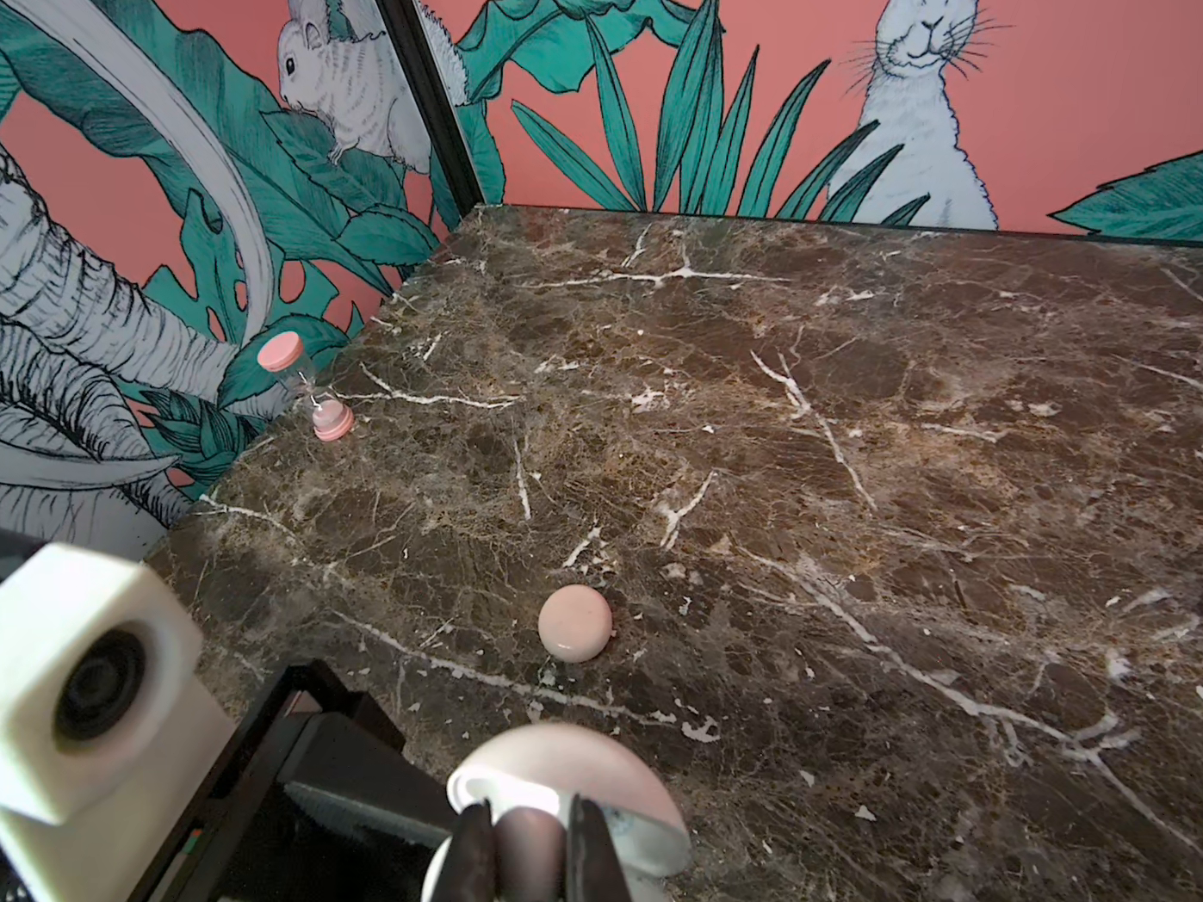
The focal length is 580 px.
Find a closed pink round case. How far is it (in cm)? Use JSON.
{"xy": [573, 626], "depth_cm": 37.8}
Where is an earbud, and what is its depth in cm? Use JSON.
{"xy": [526, 872], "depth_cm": 8.1}
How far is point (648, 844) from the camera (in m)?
0.107
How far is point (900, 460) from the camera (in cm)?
38.9
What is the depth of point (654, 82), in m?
0.586
